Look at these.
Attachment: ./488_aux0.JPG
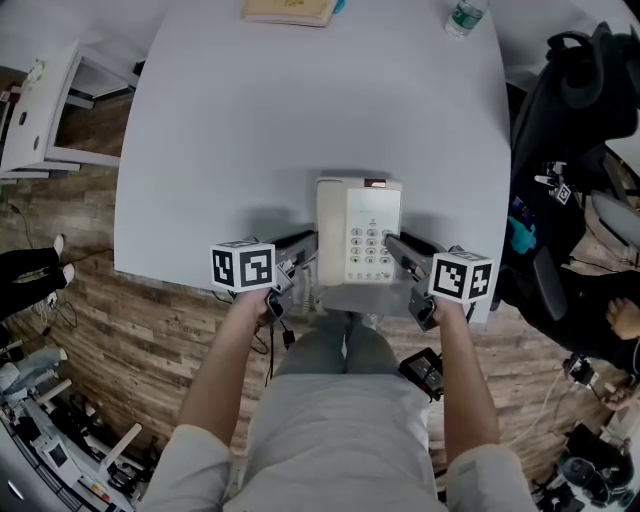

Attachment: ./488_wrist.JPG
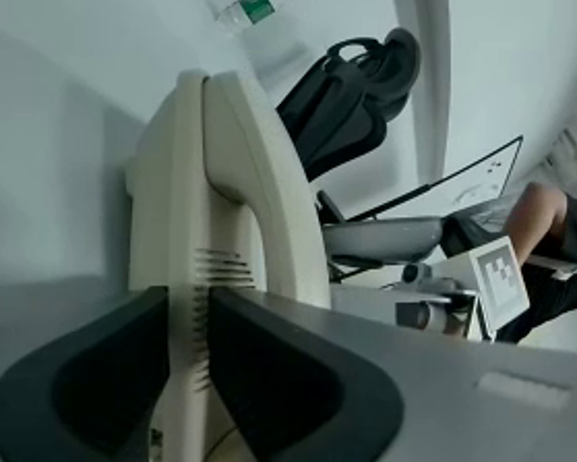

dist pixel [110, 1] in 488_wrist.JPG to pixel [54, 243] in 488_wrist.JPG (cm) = 24.6
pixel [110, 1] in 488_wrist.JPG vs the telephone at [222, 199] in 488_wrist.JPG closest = telephone at [222, 199] in 488_wrist.JPG
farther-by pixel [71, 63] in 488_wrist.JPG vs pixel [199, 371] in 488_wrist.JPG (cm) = 2.6
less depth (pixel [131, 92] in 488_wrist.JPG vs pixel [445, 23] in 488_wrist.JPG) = pixel [131, 92] in 488_wrist.JPG
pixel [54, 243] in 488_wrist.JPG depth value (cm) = 11.1
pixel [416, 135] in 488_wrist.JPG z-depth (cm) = 219.6
